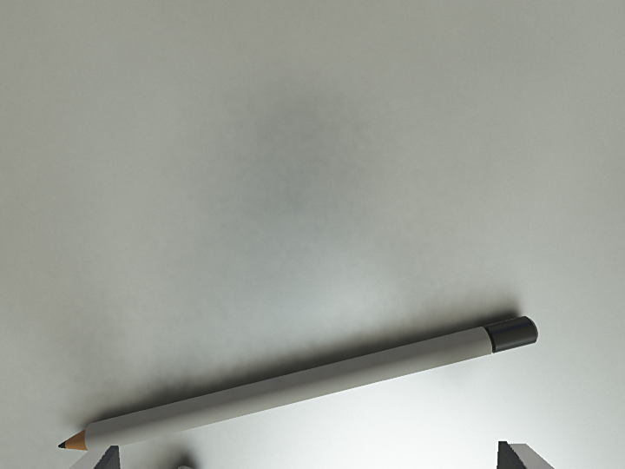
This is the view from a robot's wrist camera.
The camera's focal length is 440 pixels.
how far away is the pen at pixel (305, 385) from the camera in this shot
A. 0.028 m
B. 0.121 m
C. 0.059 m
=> B. 0.121 m
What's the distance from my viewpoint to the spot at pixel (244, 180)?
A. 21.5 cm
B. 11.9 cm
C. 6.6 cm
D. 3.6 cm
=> B. 11.9 cm
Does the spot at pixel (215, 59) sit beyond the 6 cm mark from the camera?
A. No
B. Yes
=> B. Yes
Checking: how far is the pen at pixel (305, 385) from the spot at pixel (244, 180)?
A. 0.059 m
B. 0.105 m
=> A. 0.059 m
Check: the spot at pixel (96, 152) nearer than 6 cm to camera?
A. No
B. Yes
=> A. No
